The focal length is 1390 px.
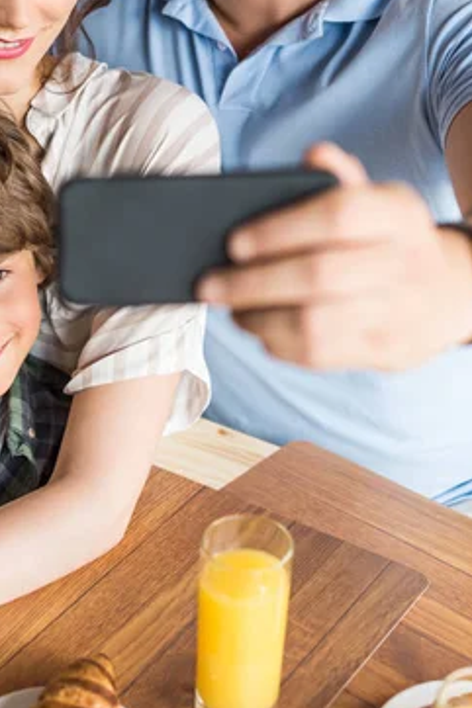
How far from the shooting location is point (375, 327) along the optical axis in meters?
0.83

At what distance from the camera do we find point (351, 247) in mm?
794

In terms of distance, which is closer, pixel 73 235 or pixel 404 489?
pixel 73 235

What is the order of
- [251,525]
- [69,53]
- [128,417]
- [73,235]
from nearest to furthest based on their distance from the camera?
[73,235]
[251,525]
[128,417]
[69,53]

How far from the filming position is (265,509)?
1.47 meters

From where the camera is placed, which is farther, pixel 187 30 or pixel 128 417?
pixel 187 30

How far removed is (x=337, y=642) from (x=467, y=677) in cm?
24

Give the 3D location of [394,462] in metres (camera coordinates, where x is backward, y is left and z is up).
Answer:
(-1.85, -0.21, -0.14)

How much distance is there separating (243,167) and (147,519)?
55 centimetres

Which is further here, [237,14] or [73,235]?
[237,14]

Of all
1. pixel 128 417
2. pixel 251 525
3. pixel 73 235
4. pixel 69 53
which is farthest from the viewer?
pixel 69 53

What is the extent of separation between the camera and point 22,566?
136cm

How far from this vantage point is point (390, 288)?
820 mm

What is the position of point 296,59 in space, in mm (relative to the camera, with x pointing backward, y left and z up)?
(-1782, -79, 381)

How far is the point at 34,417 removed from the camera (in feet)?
5.21

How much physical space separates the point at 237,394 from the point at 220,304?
103cm

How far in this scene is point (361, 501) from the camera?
4.91 feet

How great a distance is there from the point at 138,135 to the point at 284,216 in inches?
31.6

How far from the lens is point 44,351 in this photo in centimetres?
163

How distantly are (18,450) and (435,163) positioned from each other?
1.98ft

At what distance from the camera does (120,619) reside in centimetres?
132

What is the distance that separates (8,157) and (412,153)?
50 cm

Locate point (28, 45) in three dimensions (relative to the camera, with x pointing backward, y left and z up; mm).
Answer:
(-1592, 242, 359)
